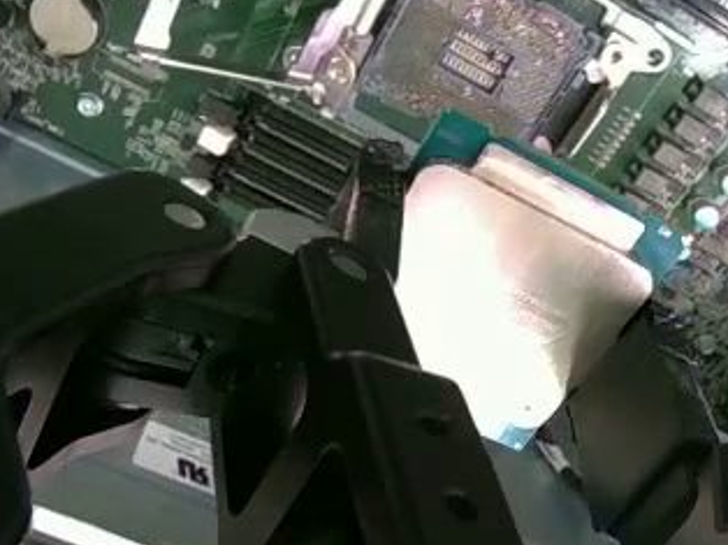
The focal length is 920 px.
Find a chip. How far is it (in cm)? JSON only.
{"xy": [474, 47], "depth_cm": 27.7}
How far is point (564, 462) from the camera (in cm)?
31.7
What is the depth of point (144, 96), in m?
0.29
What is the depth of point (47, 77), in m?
0.29
